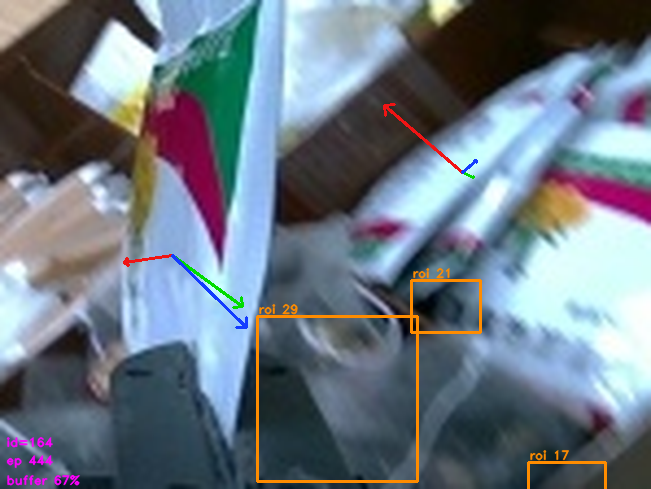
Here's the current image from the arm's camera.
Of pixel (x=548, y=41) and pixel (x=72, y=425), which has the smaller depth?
Pixel (x=72, y=425)
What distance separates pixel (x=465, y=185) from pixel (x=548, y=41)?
~9.8 cm
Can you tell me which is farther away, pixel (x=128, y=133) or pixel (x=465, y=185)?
Pixel (x=128, y=133)
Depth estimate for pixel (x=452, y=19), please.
~29.5 cm
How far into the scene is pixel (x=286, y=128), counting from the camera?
~28.3 cm
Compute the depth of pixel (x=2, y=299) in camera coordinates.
~25.7 cm
